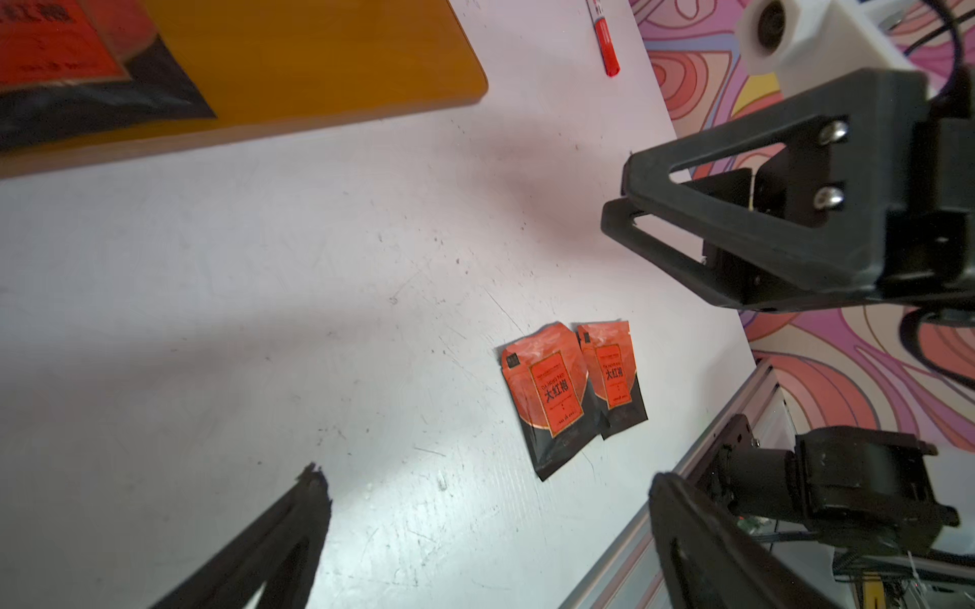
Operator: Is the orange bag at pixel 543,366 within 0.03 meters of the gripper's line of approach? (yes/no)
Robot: No
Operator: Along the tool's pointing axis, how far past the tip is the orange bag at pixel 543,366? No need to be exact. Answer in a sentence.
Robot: Only counting the approach direction, the orange bag at pixel 543,366 is forward of the fingertip plane by 6 inches.
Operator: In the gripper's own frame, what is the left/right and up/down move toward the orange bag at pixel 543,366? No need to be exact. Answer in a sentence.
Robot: In the gripper frame, pointing the fingers straight at the orange bag at pixel 543,366 calls for a shift of 2 inches to the right and 3 inches down.
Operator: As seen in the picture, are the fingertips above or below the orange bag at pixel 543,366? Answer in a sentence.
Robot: In the picture, the fingertips are below the orange bag at pixel 543,366.
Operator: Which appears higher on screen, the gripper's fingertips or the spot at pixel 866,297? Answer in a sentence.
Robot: The spot at pixel 866,297 is higher in the 2D image.
